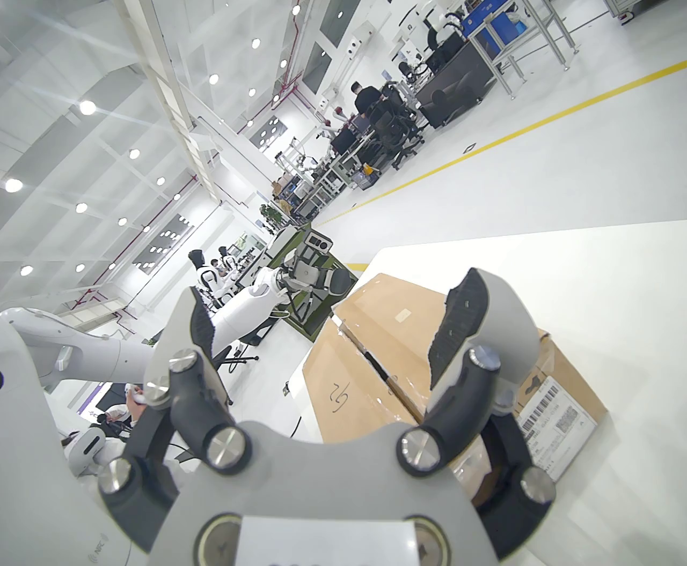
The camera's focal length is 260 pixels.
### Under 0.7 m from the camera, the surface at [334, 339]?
Yes

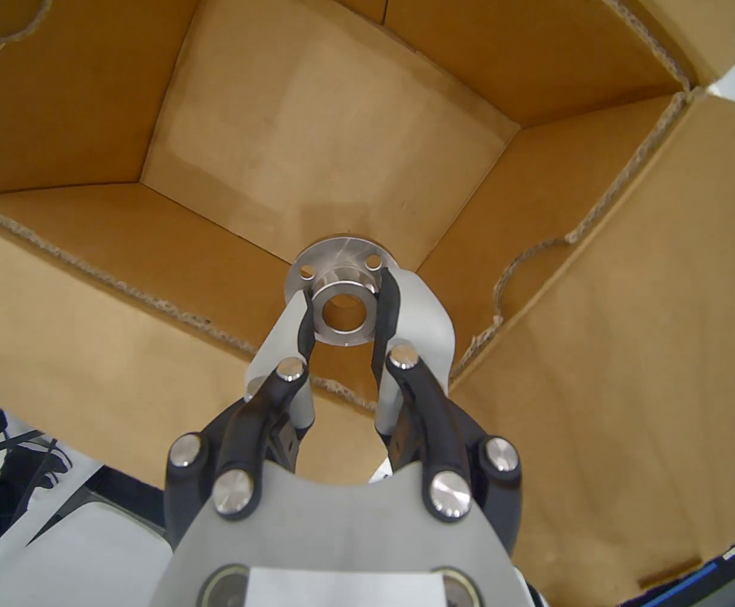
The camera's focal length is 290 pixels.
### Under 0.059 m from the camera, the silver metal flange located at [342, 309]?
No

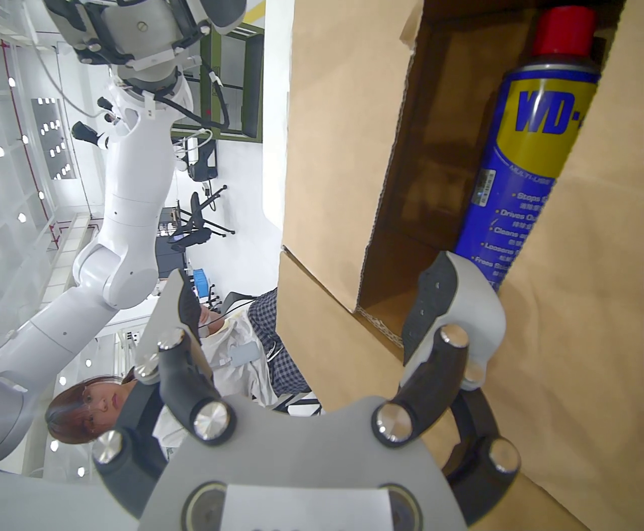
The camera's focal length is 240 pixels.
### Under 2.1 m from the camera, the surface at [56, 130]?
No

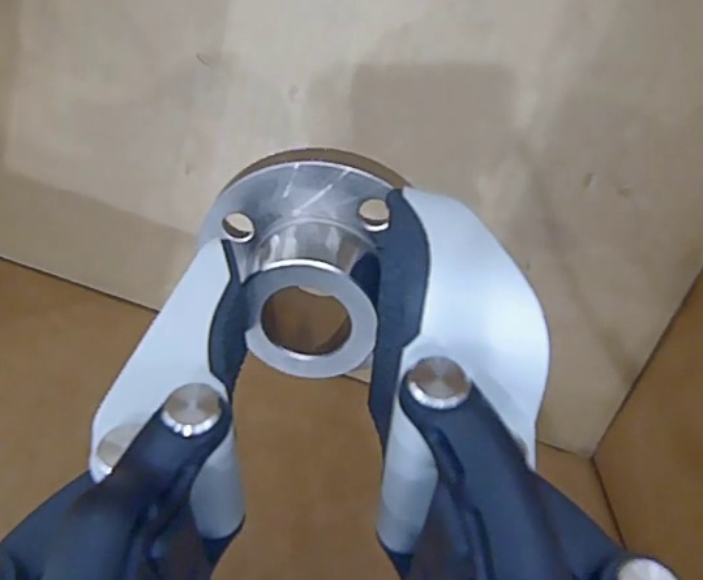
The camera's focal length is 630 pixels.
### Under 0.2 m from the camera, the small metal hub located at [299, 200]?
Yes

